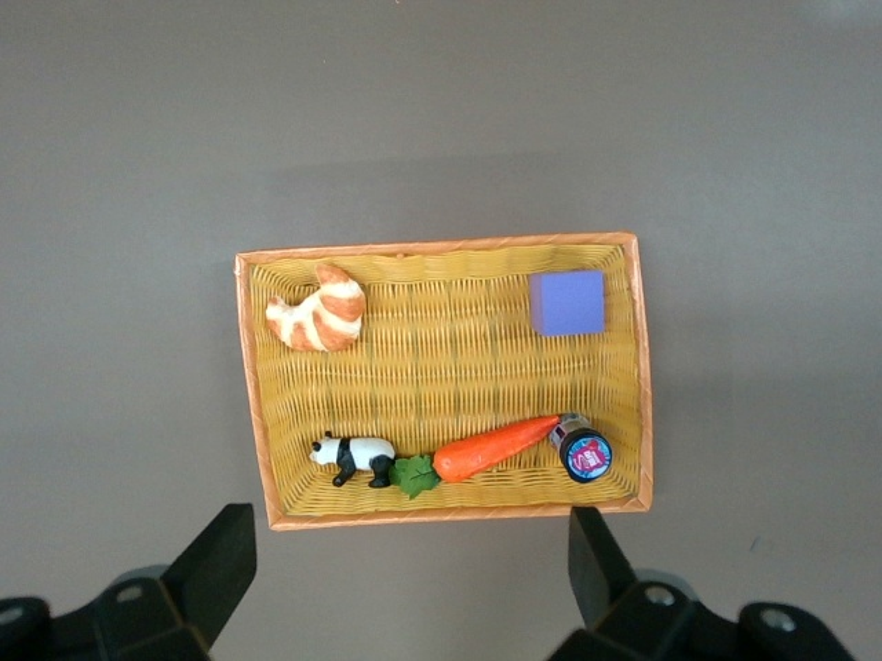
A point one quarter of the way from the purple cube at <565, 299> toward the croissant lies on which side of the purple cube at <565, 299>, right or left?
Options: right | left
Answer: left
Sorting the croissant and the toy carrot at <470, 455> by pixel x in descending order, which comes first, the croissant or the toy carrot?
Options: the toy carrot | the croissant
Answer: the toy carrot
Turn the image upside down: which of the toy carrot or the purple cube at <565, 299> would now appear higher?
Options: the toy carrot | the purple cube
Answer: the toy carrot
The purple cube at <565, 299> is bigger than the light orange-yellow basket at <448, 364> in real life: true or false?
Options: true | false
Answer: false
